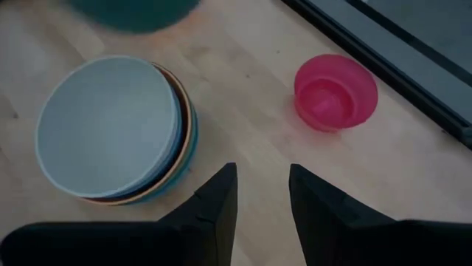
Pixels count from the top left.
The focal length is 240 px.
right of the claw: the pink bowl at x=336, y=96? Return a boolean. true
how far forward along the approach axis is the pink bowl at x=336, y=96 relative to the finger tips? 28.4 cm
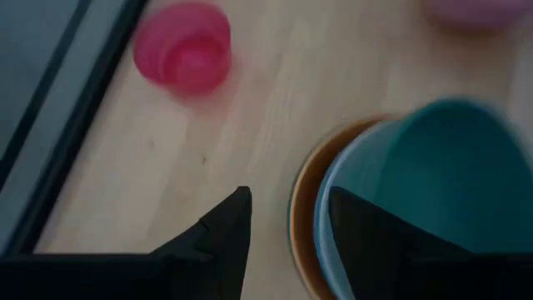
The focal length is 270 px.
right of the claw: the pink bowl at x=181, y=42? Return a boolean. false
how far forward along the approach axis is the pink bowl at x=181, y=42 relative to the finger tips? 28.3 cm
